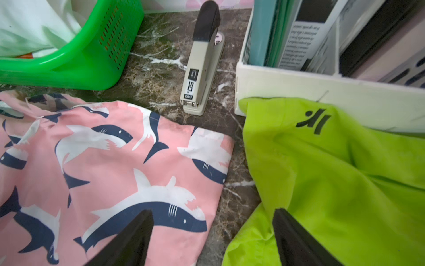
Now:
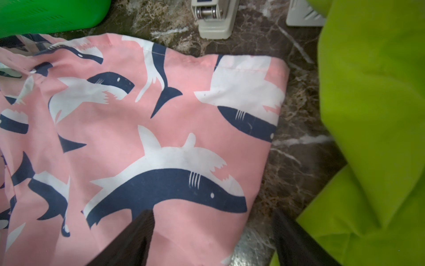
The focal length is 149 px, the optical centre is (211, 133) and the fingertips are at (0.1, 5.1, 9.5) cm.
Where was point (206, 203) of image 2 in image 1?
[180, 227]
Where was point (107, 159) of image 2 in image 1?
[106, 193]
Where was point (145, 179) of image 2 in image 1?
[135, 210]
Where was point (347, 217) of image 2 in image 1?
[259, 230]
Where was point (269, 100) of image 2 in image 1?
[222, 158]
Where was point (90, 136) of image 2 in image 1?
[94, 175]
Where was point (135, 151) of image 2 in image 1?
[130, 188]
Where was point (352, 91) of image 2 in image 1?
[259, 160]
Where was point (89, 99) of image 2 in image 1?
[94, 145]
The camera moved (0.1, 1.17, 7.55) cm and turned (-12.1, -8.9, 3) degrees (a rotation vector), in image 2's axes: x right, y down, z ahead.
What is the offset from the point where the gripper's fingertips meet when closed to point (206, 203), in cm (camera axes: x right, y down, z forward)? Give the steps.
In image 1: (180, 227)
Lens distortion: small, but non-square pixels can throw off triangulation
Estimated depth ≈ 11.4 cm
Right of the camera ≈ -0.4 cm
Down from the camera ≈ 5.0 cm
From the fingertips = (right, down, depth) - fingertips = (-0.4, 5.0, 11.4) - (0.1, 5.1, 9.5) = (-0.5, -0.1, 1.9) cm
Between the fingers? no
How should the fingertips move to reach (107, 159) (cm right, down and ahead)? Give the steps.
In image 1: (106, 193)
Lens distortion: small
With the camera's turn undone = (106, 193) rotated by (12.1, 8.9, -3) degrees = (144, 159)
Parallax in x = 144 - 107 = 37 px
Pixels from centre = 144 - 211 = -67 px
Depth = (focal length × move right - pixels from centre × move ahead) / parallax = (149 × 0.1 - (-67) × 7.55) / 37 = (14.9 - (-505.85)) / 37 = 520.75 / 37 = 14.1 cm
Right of the camera ≈ -9.8 cm
Down from the camera ≈ 2.3 cm
From the fingertips = (right, down, depth) - fingertips = (-9.8, 2.3, 14.1) - (0.1, 5.1, 9.5) = (-9.9, -2.8, 4.6) cm
Between the fingers? no
